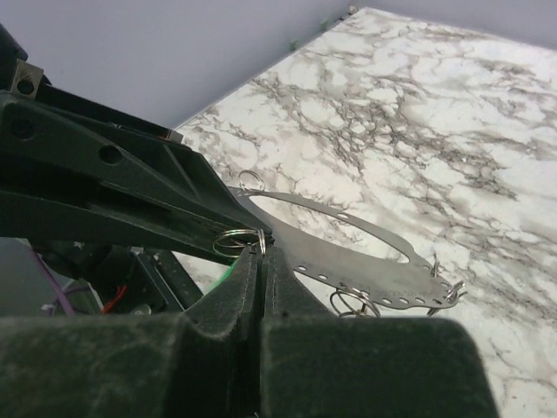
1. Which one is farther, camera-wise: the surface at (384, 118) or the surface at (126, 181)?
surface at (384, 118)
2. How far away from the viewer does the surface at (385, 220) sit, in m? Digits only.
0.466
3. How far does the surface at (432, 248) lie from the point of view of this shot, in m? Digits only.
0.428
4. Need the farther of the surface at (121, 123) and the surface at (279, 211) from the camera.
surface at (279, 211)
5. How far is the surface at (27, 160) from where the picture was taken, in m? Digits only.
0.140
